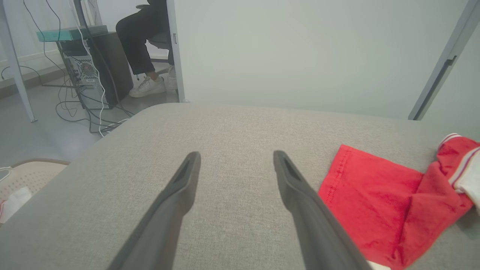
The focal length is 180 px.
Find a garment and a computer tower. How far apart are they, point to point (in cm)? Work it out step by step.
Garment: at (145, 23), depth ≈ 131.4 cm
Computer tower: at (84, 75), depth ≈ 115.1 cm
Difference in the image plane ≈ 54.0 cm
Depth difference = 131.4 − 115.1 = 16.3 cm
Straight-line distance = √(difference in the image plane² + depth difference²) = √(54.0² + 16.3²) = 56.4 cm
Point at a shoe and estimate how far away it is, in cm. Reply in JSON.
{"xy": [150, 86], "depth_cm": 156.1}
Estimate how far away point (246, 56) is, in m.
0.704
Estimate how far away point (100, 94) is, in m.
1.216
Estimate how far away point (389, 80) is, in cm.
67.5
